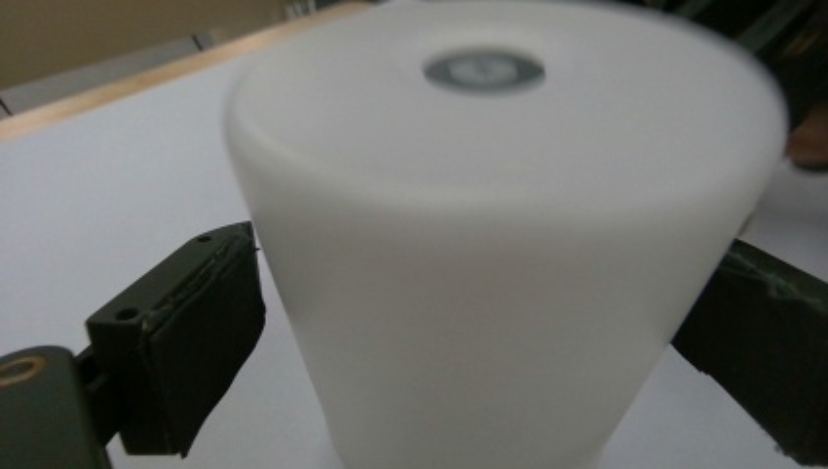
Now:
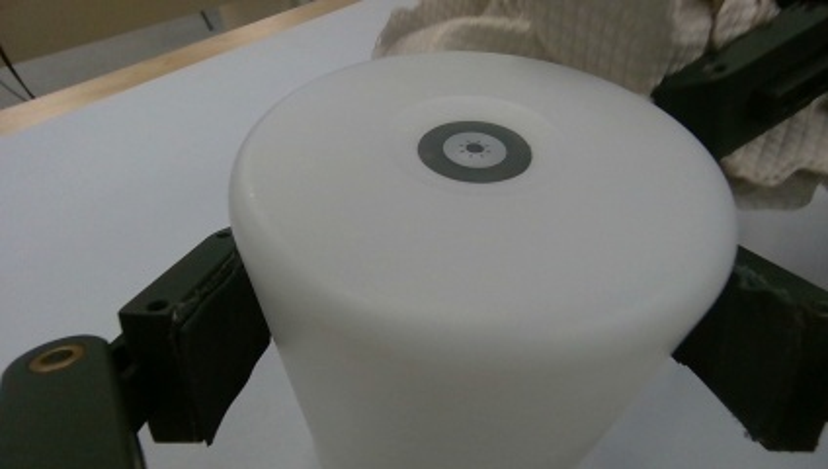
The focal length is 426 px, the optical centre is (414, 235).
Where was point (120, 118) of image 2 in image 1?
[78, 140]
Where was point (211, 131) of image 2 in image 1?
[175, 152]
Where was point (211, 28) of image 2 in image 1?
[201, 49]
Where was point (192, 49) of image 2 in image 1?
[166, 68]
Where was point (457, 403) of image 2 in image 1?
out of view
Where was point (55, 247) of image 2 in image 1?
out of view
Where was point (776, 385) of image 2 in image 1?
on the gripper
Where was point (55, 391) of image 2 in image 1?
on the gripper
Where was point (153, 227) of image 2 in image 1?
[99, 259]
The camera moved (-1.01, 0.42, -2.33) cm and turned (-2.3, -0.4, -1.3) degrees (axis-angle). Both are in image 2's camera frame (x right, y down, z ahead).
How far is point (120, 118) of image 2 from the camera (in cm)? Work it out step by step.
Match in image 1: (78, 140)
Lens distortion: small
Without the rotation = (78, 140) rotated by (2.3, 0.4, 1.3) degrees = (82, 115)
Shift in x = 82 − 120 = -38 px
Pixels from centre = 82 − 414 = -332 px
Depth = (focal length × move right − pixels from centre × move ahead) ÷ shift = (426 × (-1.01) − (-332) × (-2.33)) ÷ (-38) = (-430.26 − 773.56) ÷ (-38) = -1203.82 ÷ (-38) = 31.7 cm
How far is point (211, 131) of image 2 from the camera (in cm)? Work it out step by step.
Match in image 1: (175, 152)
Lens distortion: small
Without the rotation = (175, 152) rotated by (2.3, 0.4, 1.3) degrees = (179, 129)
Shift in x = 179 − 211 = -32 px
Pixels from centre = 179 − 414 = -235 px
Depth = (focal length × move right − pixels from centre × move ahead) ÷ shift = (426 × (-1.01) − (-235) × (-2.33)) ÷ (-32) = (-430.26 − 547.55) ÷ (-32) = -977.81 ÷ (-32) = 30.6 cm
